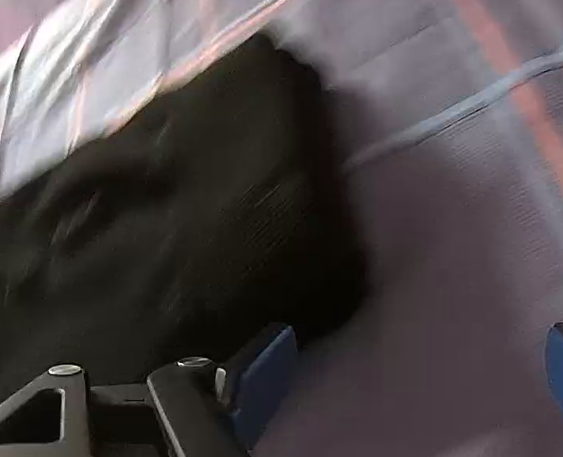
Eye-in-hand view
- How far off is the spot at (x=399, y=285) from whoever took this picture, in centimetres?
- 19.8 cm
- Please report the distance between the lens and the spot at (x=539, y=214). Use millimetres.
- 179 mm
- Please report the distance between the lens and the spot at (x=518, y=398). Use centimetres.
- 15.6 cm
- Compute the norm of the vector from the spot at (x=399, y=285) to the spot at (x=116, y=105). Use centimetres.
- 24.8 cm
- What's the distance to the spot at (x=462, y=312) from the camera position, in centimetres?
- 18.0 cm
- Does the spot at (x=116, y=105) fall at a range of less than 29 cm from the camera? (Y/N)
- N
